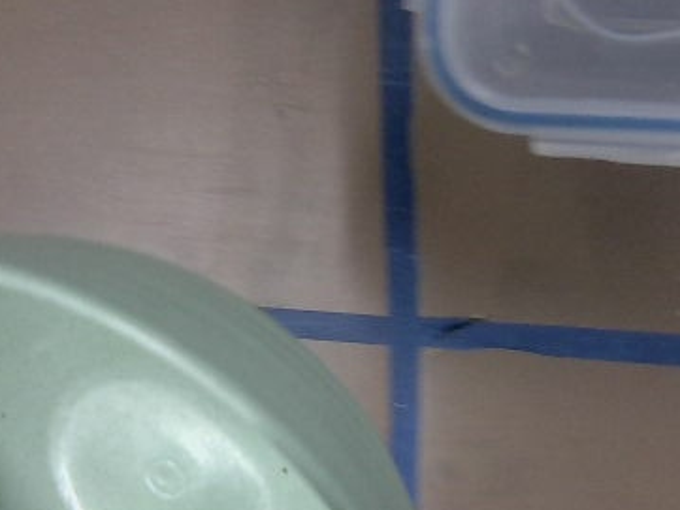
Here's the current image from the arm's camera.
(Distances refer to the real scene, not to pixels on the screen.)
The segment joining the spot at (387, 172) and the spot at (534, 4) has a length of 6.3 centimetres.
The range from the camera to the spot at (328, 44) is 25.8 centimetres.
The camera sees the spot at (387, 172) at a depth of 26.4 centimetres.
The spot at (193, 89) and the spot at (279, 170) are 3.6 centimetres apart.
